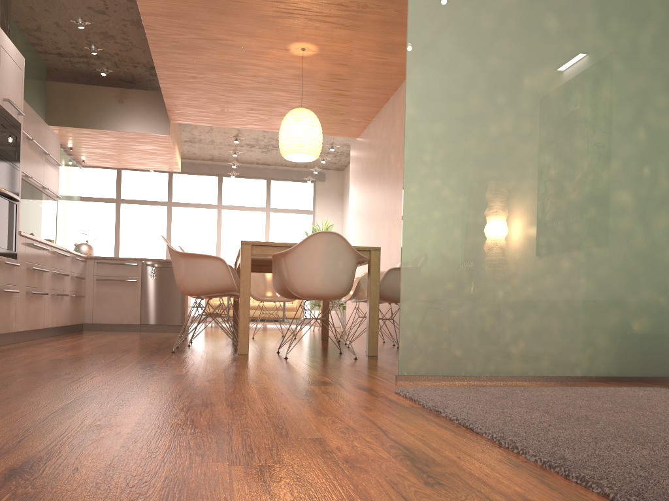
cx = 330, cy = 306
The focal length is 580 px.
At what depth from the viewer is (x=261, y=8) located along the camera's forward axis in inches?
186

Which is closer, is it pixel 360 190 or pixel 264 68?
pixel 264 68

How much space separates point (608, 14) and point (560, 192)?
99 cm

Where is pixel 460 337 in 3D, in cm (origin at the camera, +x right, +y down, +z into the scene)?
(64, 15, 286)

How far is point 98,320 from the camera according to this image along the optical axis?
689 centimetres

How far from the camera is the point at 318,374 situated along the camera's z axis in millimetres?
2976

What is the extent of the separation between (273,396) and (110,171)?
35.9ft

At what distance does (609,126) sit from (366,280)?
2.61m

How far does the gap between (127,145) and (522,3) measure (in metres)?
6.65

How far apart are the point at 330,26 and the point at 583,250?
3210 millimetres

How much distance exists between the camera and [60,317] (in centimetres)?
583

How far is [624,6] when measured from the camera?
3.03 m

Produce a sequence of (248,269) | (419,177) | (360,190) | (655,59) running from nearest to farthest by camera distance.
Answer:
(419,177)
(655,59)
(248,269)
(360,190)

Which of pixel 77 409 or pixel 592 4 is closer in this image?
pixel 77 409

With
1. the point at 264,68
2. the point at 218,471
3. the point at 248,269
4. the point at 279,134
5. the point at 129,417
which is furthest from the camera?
the point at 264,68

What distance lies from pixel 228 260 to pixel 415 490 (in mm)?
11446

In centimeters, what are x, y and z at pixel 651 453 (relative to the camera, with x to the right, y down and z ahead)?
(76, 35, 137)

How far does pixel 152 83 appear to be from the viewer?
26.2 feet

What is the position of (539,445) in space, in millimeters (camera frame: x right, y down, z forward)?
(513, 341, 1416)

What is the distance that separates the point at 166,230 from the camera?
39.3ft

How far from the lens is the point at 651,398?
7.45 ft

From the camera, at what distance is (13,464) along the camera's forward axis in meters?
1.19

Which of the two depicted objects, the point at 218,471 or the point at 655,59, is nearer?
the point at 218,471
